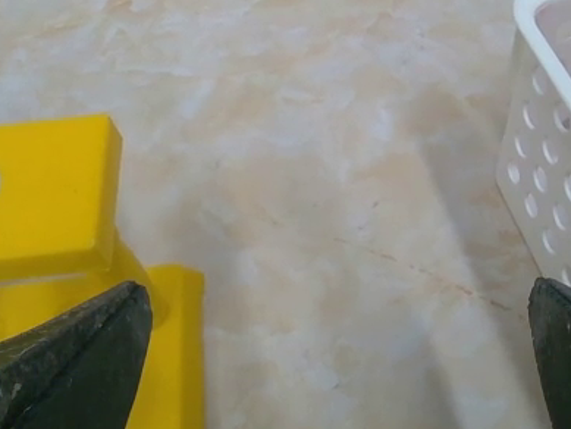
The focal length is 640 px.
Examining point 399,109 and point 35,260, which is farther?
point 399,109

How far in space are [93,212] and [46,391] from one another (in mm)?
52

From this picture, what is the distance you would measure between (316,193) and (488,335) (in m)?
0.086

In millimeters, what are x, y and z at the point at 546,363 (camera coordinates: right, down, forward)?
(57, 32, 132)

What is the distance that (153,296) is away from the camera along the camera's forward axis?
0.704 ft

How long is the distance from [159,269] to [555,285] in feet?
0.461

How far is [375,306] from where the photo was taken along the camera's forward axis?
8.84 inches

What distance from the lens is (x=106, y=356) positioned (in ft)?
0.414

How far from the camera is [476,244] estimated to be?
0.233 meters

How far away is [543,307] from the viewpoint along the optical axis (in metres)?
0.134

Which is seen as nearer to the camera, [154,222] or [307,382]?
[307,382]

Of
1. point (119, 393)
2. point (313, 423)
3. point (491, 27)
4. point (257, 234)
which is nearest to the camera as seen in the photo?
point (119, 393)

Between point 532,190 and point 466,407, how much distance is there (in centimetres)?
7.6

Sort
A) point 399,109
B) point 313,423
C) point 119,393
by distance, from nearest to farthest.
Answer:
point 119,393
point 313,423
point 399,109

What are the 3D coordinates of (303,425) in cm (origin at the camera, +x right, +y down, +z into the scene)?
(0.6, 6.8, 20.5)

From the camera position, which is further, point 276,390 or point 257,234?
point 257,234

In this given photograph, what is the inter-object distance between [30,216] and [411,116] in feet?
0.558

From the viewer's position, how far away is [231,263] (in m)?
0.240

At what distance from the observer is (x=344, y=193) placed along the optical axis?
252 mm

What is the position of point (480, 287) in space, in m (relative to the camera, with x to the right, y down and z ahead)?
(0.071, 0.026, 0.224)

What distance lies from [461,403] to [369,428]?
0.031 metres

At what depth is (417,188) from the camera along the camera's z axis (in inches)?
9.83

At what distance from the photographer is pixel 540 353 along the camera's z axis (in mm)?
137
